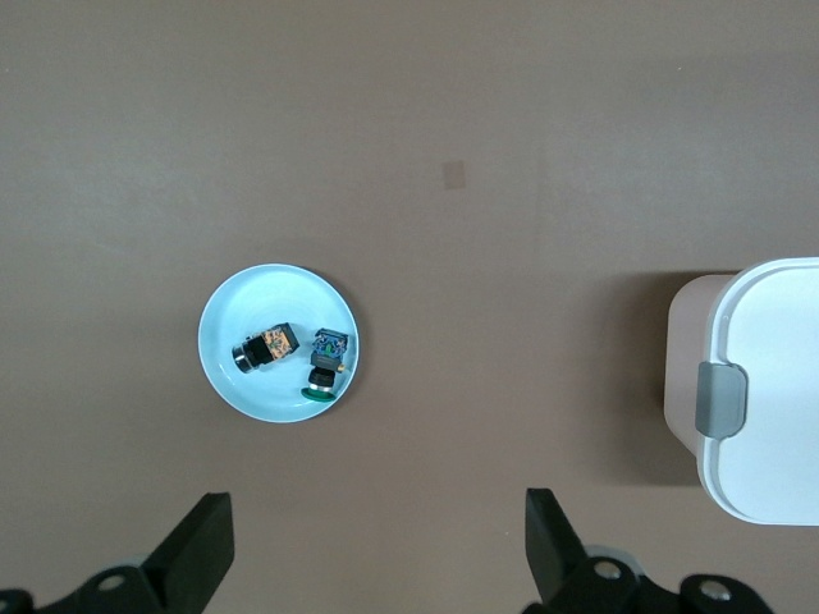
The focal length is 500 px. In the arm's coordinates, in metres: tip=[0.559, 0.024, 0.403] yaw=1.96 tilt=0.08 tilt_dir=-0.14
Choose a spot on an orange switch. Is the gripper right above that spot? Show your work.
Orange switch: at (265, 348)
Going straight down, the gripper lands at: (419, 311)
Error right in the picture ≈ -0.171 m
Error up in the picture ≈ -0.035 m
Picture right, in the arm's axes = (cos(yaw), sin(yaw)) = (cos(1.96), sin(1.96)) = (-0.379, 0.925)
Picture up, in the arm's axes = (-sin(yaw), cos(yaw)) = (-0.925, -0.379)
Move = error right × picture right + error up × picture up = -0.171 × (-0.379, 0.925) + (-0.035) × (-0.925, -0.379) = (0.097, -0.145) m
Target = tip + move = (0.559, 0.024) + (0.097, -0.145) = (0.656, -0.121) m
Length of the move = √(0.097² + (-0.145)²) = 0.174 m
Lined up (within 0.02 m)? 0.174 ≥ 0.02, so no
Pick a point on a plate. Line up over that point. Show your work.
Plate: at (256, 298)
Going straight down, the gripper lands at: (419, 311)
Error right in the picture ≈ -0.187 m
Error up in the picture ≈ 0.018 m
Picture right, in the arm's axes = (cos(yaw), sin(yaw)) = (cos(1.96), sin(1.96)) = (-0.379, 0.925)
Picture up, in the arm's axes = (-sin(yaw), cos(yaw)) = (-0.925, -0.379)
Move = error right × picture right + error up × picture up = -0.187 × (-0.379, 0.925) + 0.018 × (-0.925, -0.379) = (0.054, -0.180) m
Target = tip + move = (0.559, 0.024) + (0.054, -0.180) = (0.613, -0.156) m
Length of the move = √(0.054² + (-0.180)²) = 0.188 m
Lined up before the move (within 0.02 m)? 0.188 ≥ 0.02, so no
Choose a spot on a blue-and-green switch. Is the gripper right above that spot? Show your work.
Blue-and-green switch: at (326, 363)
Going straight down, the gripper lands at: (419, 311)
Error right in the picture ≈ -0.103 m
Error up in the picture ≈ -0.053 m
Picture right, in the arm's axes = (cos(yaw), sin(yaw)) = (cos(1.96), sin(1.96)) = (-0.379, 0.925)
Picture up, in the arm's axes = (-sin(yaw), cos(yaw)) = (-0.925, -0.379)
Move = error right × picture right + error up × picture up = -0.103 × (-0.379, 0.925) + (-0.053) × (-0.925, -0.379) = (0.088, -0.075) m
Target = tip + move = (0.559, 0.024) + (0.088, -0.075) = (0.647, -0.051) m
Length of the move = √(0.088² + (-0.075)²) = 0.116 m
Lined up (within 0.02 m)? 0.116 ≥ 0.02, so no
